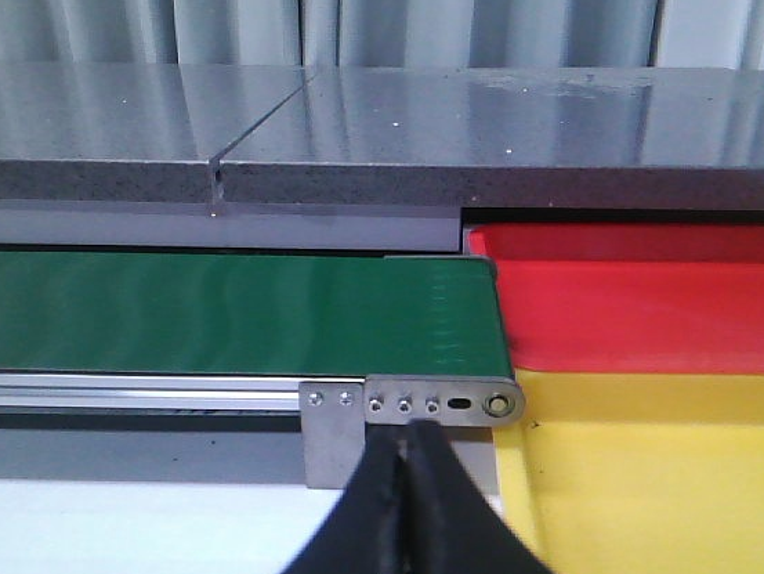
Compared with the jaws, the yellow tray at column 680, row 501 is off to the right.
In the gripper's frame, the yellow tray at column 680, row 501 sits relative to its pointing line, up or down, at 16 cm down.
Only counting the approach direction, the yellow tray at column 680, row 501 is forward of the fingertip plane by 20 cm.
